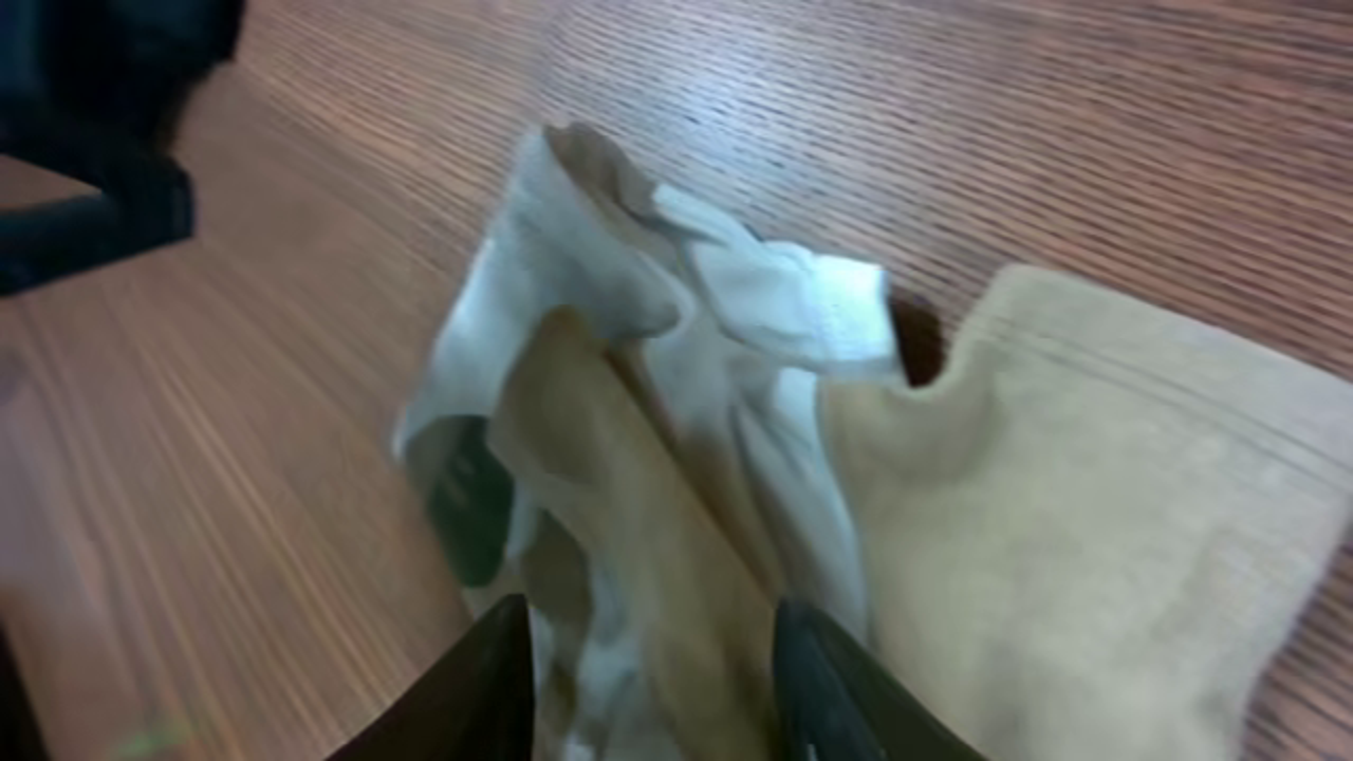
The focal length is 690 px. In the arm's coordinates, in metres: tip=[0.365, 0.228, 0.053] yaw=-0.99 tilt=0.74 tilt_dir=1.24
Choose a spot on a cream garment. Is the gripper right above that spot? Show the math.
Cream garment: pixel (1102, 487)
Going straight down, the gripper lands at: (788, 582)
Gap right in the picture ≈ 0.055 m
Gap up in the picture ≈ 0.019 m
Picture right, in the arm's axes = (cos(yaw), sin(yaw)) = (cos(-0.99), sin(-0.99)) = (0.549, -0.836)
Picture up, in the arm's axes = (-sin(yaw), cos(yaw)) = (0.836, 0.549)
Move = gap right × picture right + gap up × picture up = 0.055 × (0.549, -0.836) + 0.019 × (0.836, 0.549) = (0.046, -0.036) m
Target = tip + move = (0.365, 0.228) + (0.046, -0.036) = (0.411, 0.192) m
Distance to move = √(0.046² + (-0.036)²) = 0.058 m
Lined up (within 0.02 m)? 0.058 ≥ 0.02, so no
